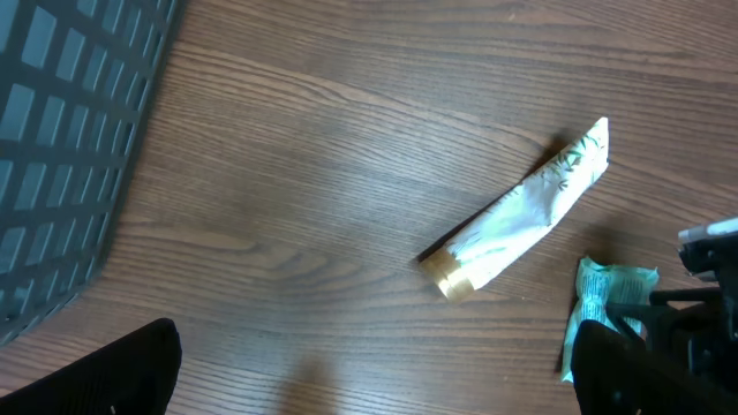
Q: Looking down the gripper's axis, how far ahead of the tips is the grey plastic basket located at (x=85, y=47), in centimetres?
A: 16.2 cm
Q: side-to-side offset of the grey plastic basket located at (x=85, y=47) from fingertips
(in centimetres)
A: 16.4 cm to the left
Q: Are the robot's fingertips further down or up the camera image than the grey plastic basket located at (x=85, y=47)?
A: down
